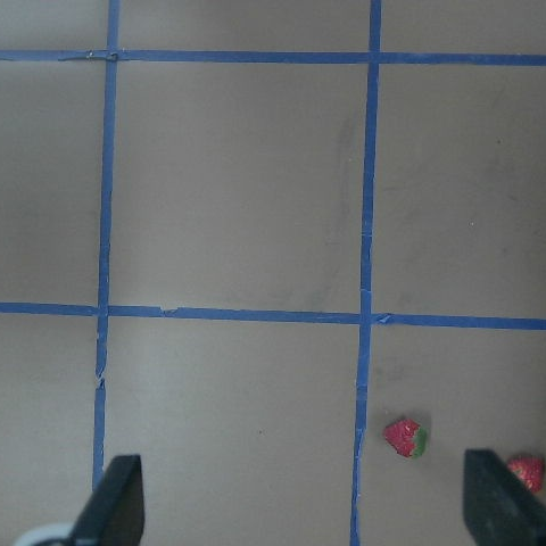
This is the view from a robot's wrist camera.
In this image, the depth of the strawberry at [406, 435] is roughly 460 millimetres.
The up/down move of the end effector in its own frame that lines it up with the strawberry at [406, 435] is 113 millimetres down.
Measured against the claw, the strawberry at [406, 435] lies right.
